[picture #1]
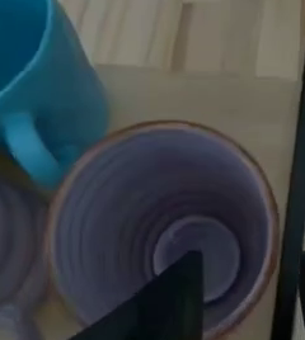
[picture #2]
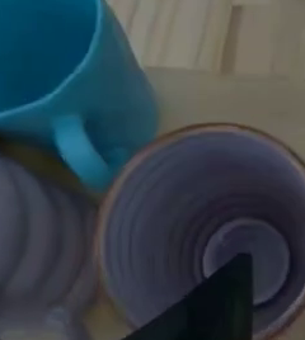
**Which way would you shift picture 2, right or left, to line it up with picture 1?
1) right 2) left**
2

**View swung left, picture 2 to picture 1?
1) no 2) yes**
1

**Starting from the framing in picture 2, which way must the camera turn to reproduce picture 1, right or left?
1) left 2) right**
2

